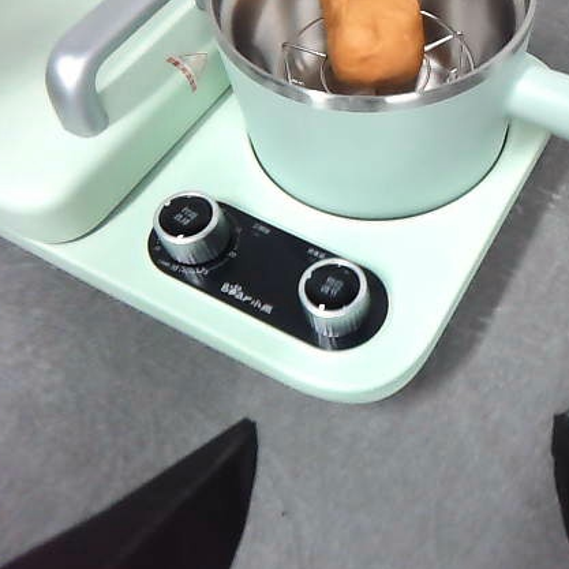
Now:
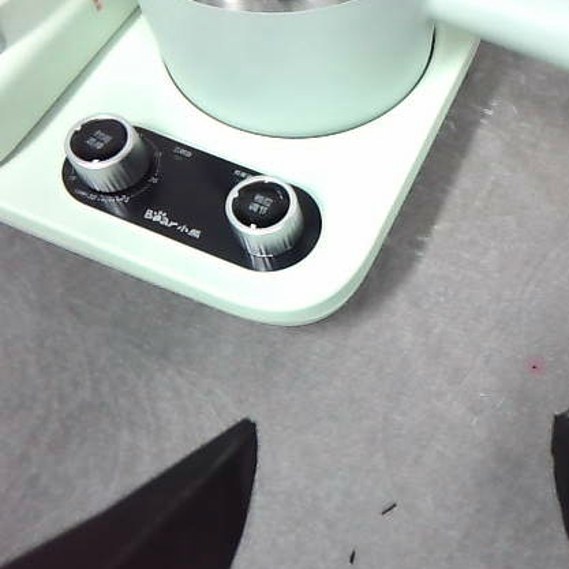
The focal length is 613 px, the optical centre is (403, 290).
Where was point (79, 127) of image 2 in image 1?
[169, 202]
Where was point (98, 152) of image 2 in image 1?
[184, 227]
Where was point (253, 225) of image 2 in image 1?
[322, 306]
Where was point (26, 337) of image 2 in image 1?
[98, 394]
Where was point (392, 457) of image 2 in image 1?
[442, 548]
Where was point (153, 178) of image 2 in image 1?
[232, 252]
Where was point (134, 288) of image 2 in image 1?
[203, 352]
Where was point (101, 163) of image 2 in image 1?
[186, 238]
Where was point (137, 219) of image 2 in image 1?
[213, 291]
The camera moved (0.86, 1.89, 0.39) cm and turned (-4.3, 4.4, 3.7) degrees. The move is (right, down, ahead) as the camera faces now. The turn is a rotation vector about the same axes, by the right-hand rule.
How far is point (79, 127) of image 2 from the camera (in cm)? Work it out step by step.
Same point in image 1: (169, 202)
Lens distortion: small
With the camera's turn undone = (169, 202) rotated by (4.3, -4.4, -3.7) degrees = (103, 168)
Disparity in y = 168 − 127 = 41 px
Pixels from centre = 168 − 290 = -122 px
Depth = (focal length × move down − pixels from centre × move ahead) ÷ disparity = (613 × 1.89 − (-122) × 0.39) ÷ 41 = (1158.57 − (-47.58)) ÷ 41 = 1206.15 ÷ 41 = 29.4 cm
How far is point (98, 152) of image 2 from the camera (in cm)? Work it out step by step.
Same point in image 1: (184, 227)
Lens distortion: small
With the camera's turn undone = (184, 227) rotated by (4.3, -4.4, -3.7) degrees = (121, 194)
Disparity in y = 194 − 152 = 42 px
Pixels from centre = 194 − 290 = -96 px
Depth = (focal length × move down − pixels from centre × move ahead) ÷ disparity = (613 × 1.89 − (-96) × 0.39) ÷ 42 = (1158.57 − (-37.44)) ÷ 42 = 1196.01 ÷ 42 = 28.5 cm
